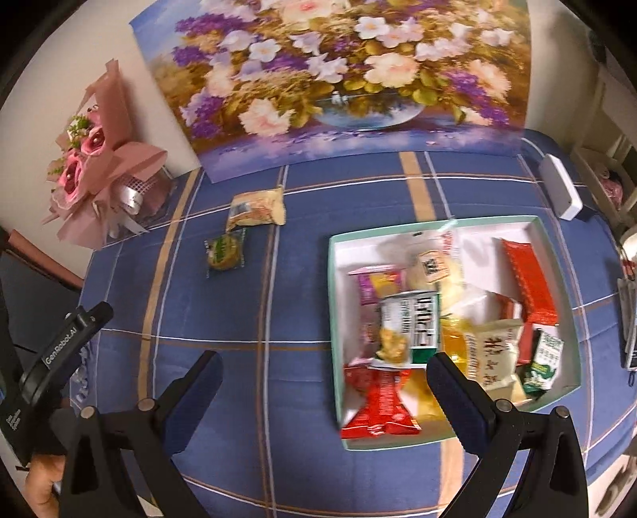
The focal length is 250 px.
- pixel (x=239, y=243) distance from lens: 32.3 cm.
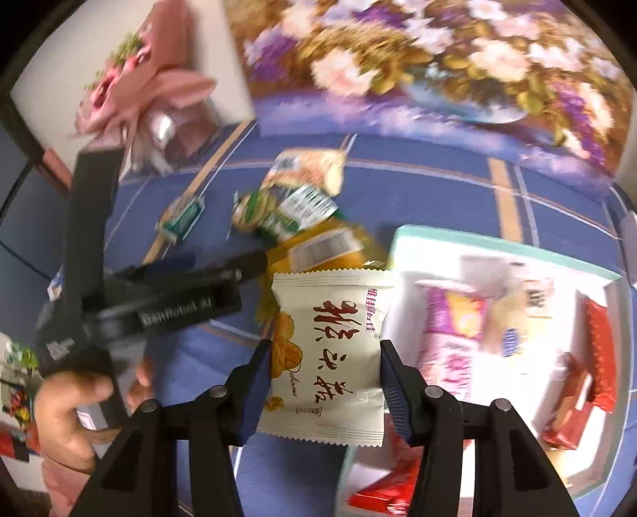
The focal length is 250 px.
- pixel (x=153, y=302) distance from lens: 8.8 cm.
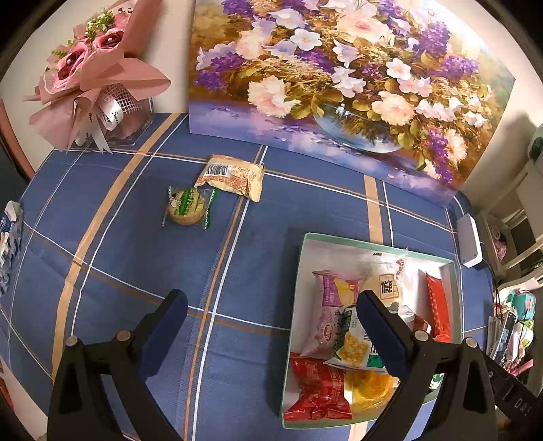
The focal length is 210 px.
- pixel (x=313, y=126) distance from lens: 31.4 cm.
